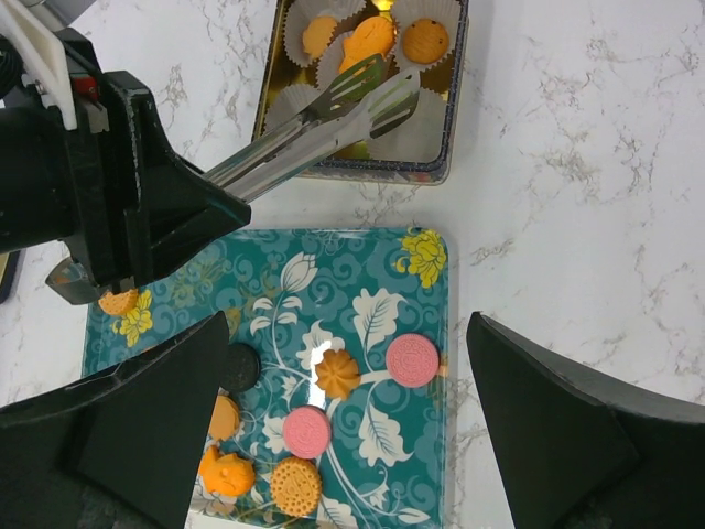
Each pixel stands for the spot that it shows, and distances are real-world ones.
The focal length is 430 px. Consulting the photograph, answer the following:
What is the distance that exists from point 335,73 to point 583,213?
0.252 meters

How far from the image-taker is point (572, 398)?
0.079 meters

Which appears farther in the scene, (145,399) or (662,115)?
(662,115)

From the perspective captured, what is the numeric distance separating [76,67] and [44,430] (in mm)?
149

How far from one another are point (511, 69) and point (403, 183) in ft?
0.448

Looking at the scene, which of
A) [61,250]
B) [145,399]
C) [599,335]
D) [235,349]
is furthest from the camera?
[61,250]

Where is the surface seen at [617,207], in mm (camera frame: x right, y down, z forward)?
(213, -46, 341)

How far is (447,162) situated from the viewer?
0.357 metres

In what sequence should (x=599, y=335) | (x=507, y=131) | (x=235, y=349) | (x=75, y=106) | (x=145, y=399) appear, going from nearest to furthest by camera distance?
1. (x=145, y=399)
2. (x=75, y=106)
3. (x=599, y=335)
4. (x=507, y=131)
5. (x=235, y=349)

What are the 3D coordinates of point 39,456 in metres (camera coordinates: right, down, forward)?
(-0.045, 0.028, 0.061)

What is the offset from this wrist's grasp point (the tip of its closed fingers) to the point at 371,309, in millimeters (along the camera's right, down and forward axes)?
(21, 18, 234)

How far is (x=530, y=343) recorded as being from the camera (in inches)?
4.41

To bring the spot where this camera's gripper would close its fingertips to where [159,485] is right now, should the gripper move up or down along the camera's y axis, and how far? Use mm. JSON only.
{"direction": "down", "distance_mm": 30}

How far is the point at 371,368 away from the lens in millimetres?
376

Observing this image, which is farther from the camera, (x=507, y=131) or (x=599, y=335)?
(x=507, y=131)

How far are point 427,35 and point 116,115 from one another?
1.024 feet

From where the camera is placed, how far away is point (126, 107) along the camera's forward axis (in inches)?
6.37

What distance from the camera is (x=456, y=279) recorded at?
1.212 ft

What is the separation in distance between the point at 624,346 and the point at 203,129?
446mm

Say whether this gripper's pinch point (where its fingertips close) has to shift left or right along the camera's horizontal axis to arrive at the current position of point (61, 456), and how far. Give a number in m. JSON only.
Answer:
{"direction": "left", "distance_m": 0.043}

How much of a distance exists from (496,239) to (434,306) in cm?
7.7

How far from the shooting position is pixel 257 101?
0.448 metres

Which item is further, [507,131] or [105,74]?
[507,131]

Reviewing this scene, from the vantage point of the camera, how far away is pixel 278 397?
39.7 cm

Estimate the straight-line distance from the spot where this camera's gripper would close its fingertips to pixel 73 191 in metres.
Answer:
0.119

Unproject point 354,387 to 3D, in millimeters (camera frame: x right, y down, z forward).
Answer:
(3, 106, 375)

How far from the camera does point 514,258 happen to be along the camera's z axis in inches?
14.11
